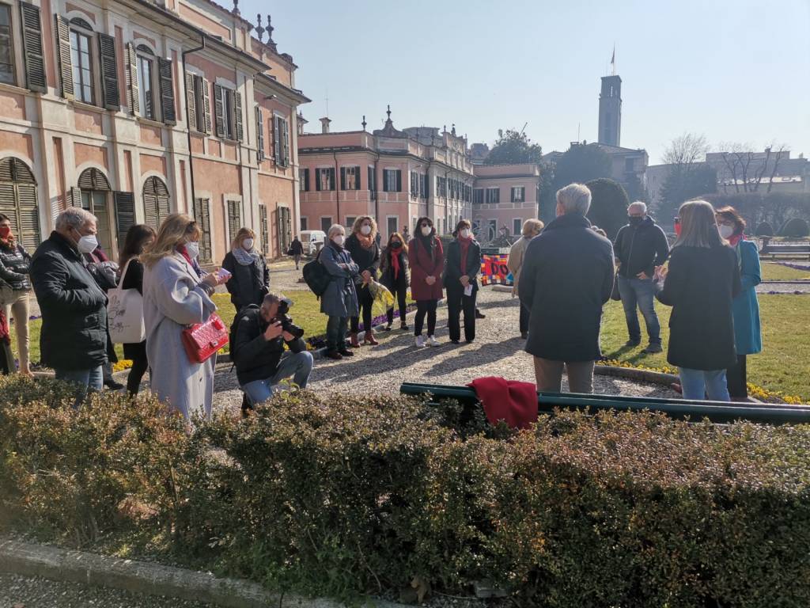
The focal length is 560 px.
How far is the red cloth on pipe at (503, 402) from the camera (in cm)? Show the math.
Edge pixels: (468, 386), (538, 398)
Actual size ≈ 39.7 cm
Size in the image = √((538 − 468)² + (398 − 386)²) = 71 px
Depth = focal length × actual size ÷ size in the image = 560 × 39.7 ÷ 71 = 313.1 cm
